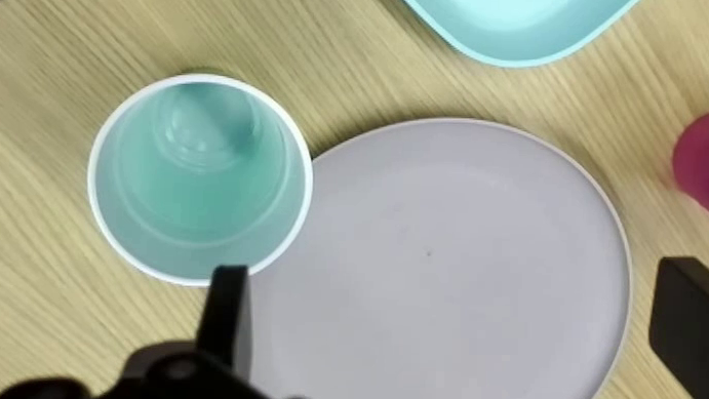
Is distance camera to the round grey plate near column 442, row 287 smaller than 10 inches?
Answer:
no
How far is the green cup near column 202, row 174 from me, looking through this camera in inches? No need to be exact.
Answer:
16
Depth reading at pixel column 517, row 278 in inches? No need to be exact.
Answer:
19
